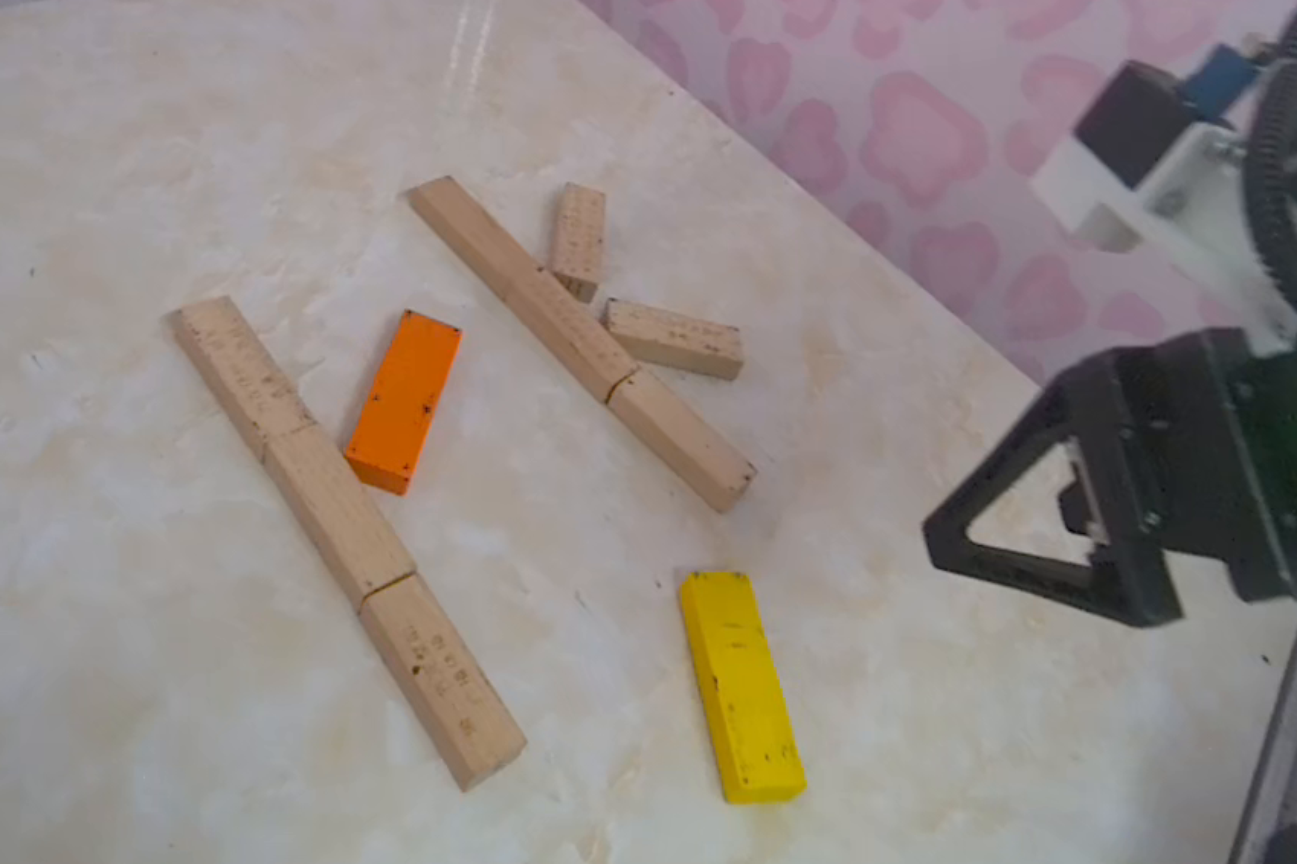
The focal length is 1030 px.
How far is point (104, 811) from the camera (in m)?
0.33
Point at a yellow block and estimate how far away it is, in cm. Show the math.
Position in the image: (751, 731)
Opposite edges: (711, 573), (768, 800)
Apparent size = √((768 - 711)² + (800 - 573)²) = 234 px
Physical size ≈ 9.1 cm
Depth = focal length · physical size / apparent size = 1030 · 9.1 / 234 = 40.1 cm
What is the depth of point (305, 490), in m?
0.41
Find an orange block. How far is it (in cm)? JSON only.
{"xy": [405, 394], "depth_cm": 45.1}
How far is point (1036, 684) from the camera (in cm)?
49.1
